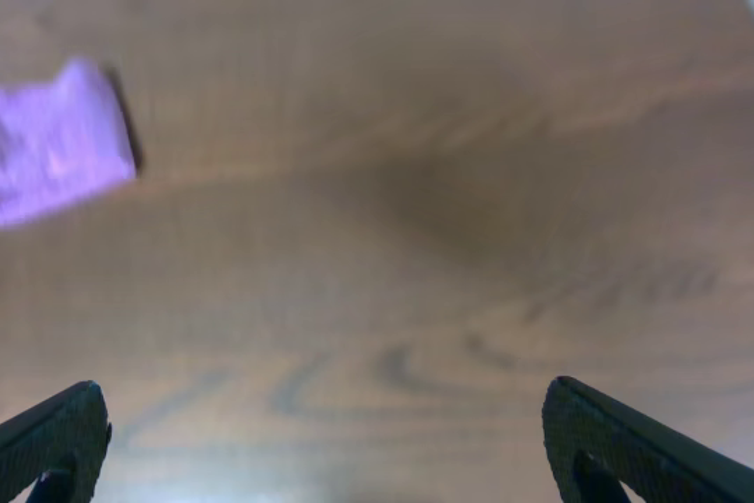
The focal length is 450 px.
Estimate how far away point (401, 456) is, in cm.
35.6
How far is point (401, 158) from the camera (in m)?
0.44
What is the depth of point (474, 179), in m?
0.43
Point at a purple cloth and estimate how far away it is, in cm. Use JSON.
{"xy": [43, 154], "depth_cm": 40.3}
